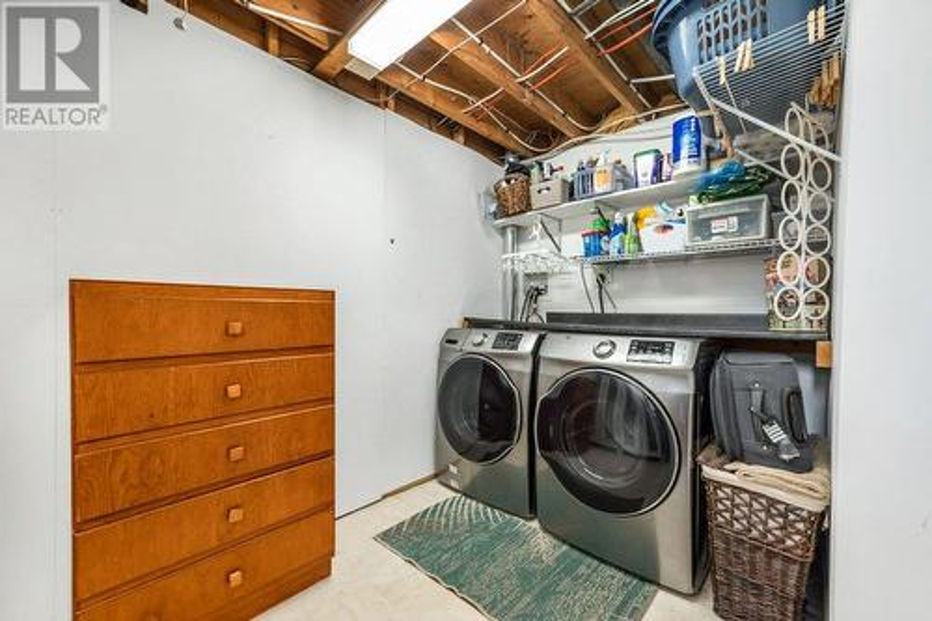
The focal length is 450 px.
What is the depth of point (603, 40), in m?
1.934
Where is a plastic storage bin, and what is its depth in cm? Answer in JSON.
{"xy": [727, 220], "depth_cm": 188.1}
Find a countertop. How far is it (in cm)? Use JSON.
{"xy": [657, 325], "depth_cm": 222.3}
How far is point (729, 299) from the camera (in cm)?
213.8
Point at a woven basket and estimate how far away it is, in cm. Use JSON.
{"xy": [759, 552], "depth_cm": 141.9}
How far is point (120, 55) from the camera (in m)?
1.489
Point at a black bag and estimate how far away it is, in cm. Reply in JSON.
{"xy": [761, 411], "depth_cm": 142.7}
